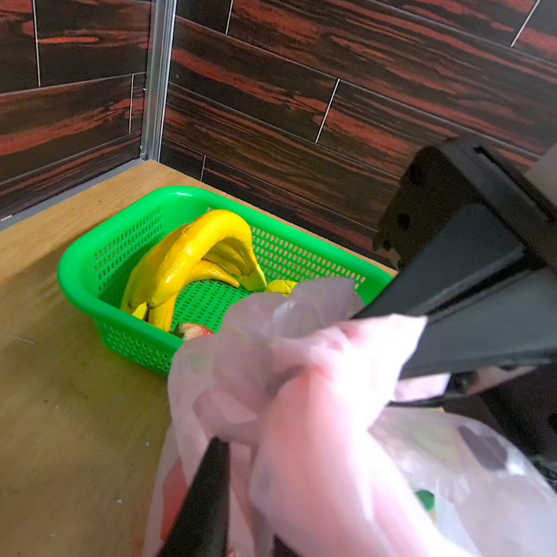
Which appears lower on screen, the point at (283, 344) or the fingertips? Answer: the fingertips
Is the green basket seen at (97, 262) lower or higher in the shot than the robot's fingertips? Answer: higher
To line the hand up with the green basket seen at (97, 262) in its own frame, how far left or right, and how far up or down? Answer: 16.0 cm left and 7.0 cm down
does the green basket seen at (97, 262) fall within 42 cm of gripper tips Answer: yes
